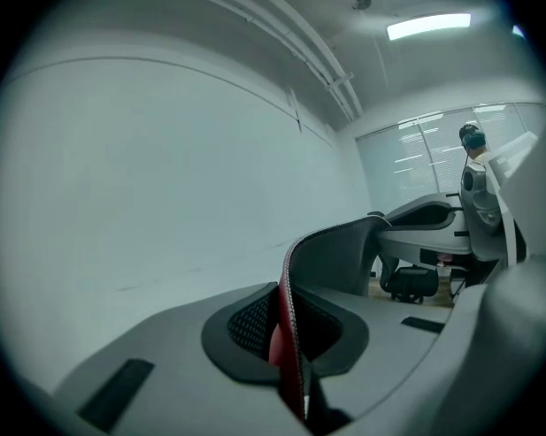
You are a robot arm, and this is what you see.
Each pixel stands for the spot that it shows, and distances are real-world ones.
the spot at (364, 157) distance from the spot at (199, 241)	2.317 m
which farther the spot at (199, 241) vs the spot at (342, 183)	the spot at (342, 183)
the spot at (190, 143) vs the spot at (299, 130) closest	the spot at (190, 143)
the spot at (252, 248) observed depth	0.612 m
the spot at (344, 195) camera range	1.597 m
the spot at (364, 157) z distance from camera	1.702 m
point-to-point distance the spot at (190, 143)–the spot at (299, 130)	0.949 m
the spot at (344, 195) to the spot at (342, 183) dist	0.171 m
